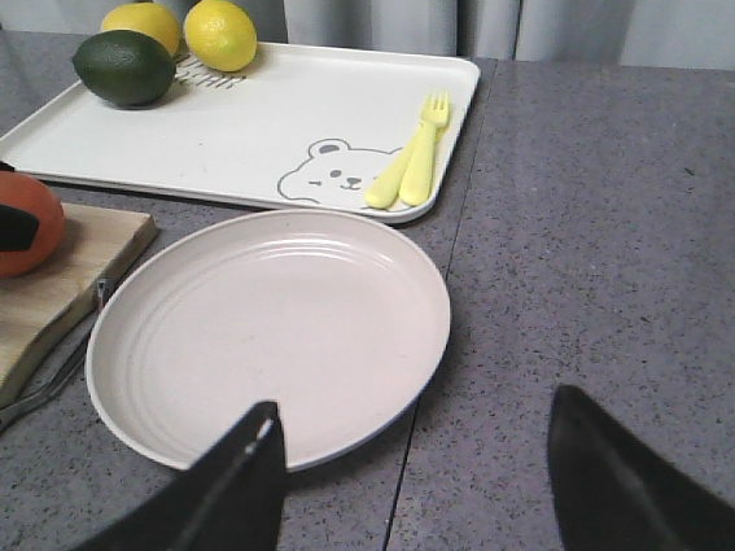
My fingers vs the wooden cutting board @ (44,301): how far apart, left to right, in m? Answer in a sentence.
Answer:
To be in line with the wooden cutting board @ (44,301), the fingertips should slide 0.221 m to the left.
Along the approach vector, what's the offset from the TCP to the wooden cutting board @ (44,301), in m? Answer in a sentence.
Answer:
In the gripper's forward direction, the gap from the tips to the wooden cutting board @ (44,301) measures 0.256 m.
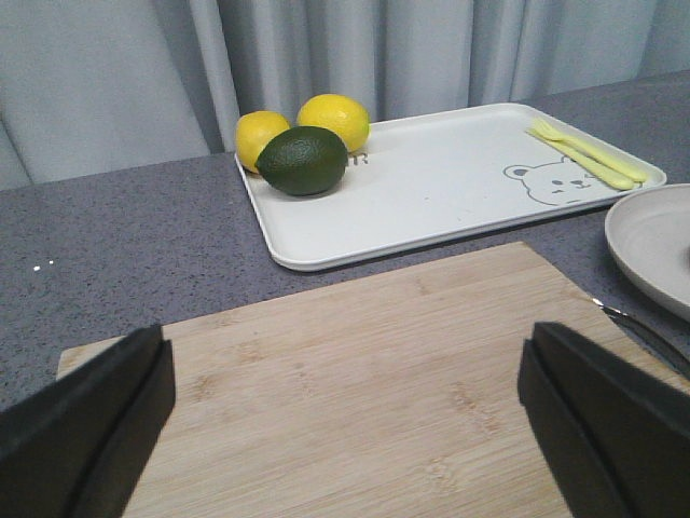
My fingers vs the wooden cutting board @ (356,398): how far apart, left to right, in m? Answer in a sentence.
Answer:
To be in line with the wooden cutting board @ (356,398), the fingertips should slide 0.008 m to the right.
Along the approach vector, what's the offset from the TCP to the wooden cutting board @ (356,398), in m? Answer in a sentence.
Answer:
In the gripper's forward direction, the gap from the tips to the wooden cutting board @ (356,398) measures 0.137 m.
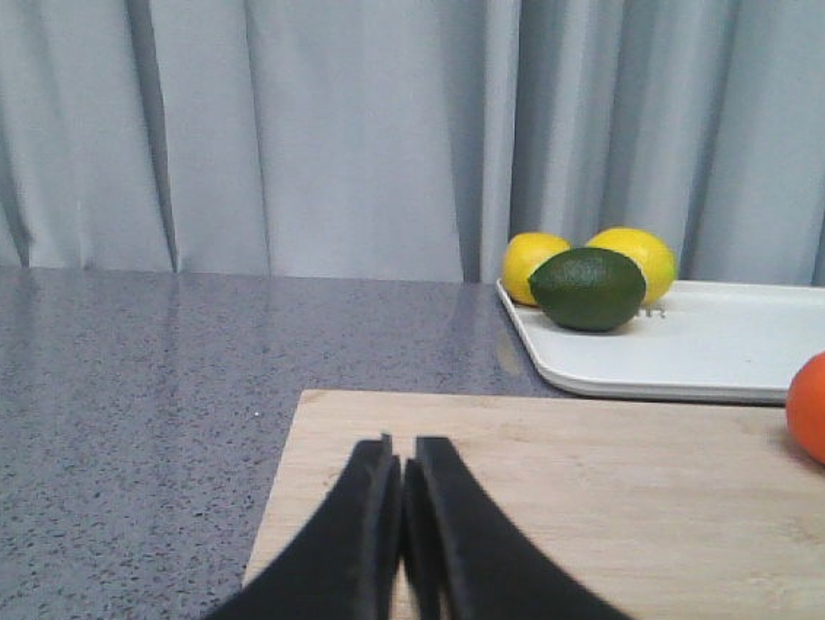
My fingers vs the wooden cutting board @ (687,511): how far apart, left to right, in m? Answer in a sentence.
Answer:
To be in line with the wooden cutting board @ (687,511), the fingertips should slide 0.117 m to the right.
Along the approach vector, what's the offset from the TCP to the wooden cutting board @ (687,511), in m? Answer in a sentence.
Answer:
In the gripper's forward direction, the gap from the tips to the wooden cutting board @ (687,511) measures 0.146 m.
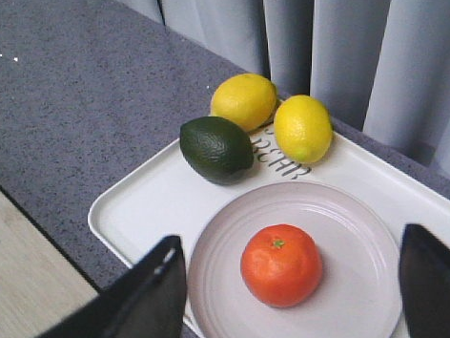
My fingers vs the wooden cutting board @ (34,287): how far apart, left to right, in m? Answer in a sentence.
Answer:
To be in line with the wooden cutting board @ (34,287), the fingertips should slide 0.235 m to the left.
Along the approach vector, what's the offset from the TCP to the wooden cutting board @ (34,287), in m? Answer in a sentence.
Answer:
In the gripper's forward direction, the gap from the tips to the wooden cutting board @ (34,287) measures 0.260 m.
